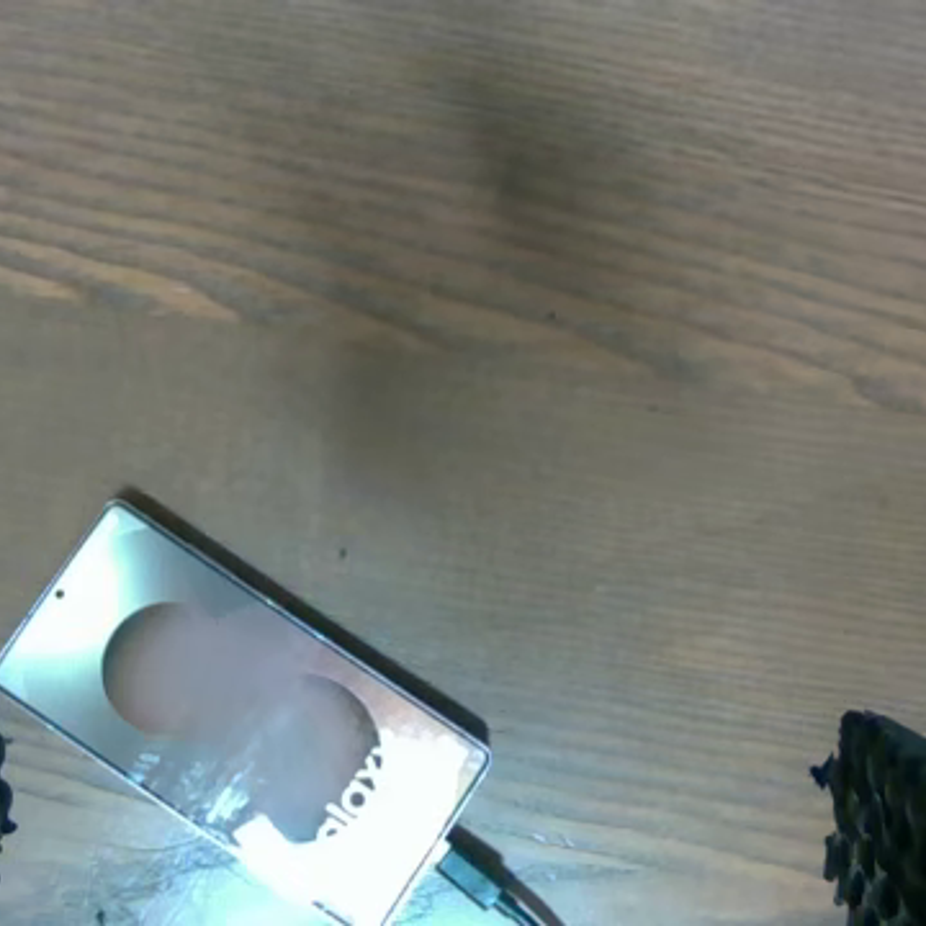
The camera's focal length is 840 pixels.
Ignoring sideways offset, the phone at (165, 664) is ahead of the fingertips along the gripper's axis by 6.2 in.
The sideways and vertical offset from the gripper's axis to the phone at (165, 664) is 3.7 in to the left and 4.6 in down.
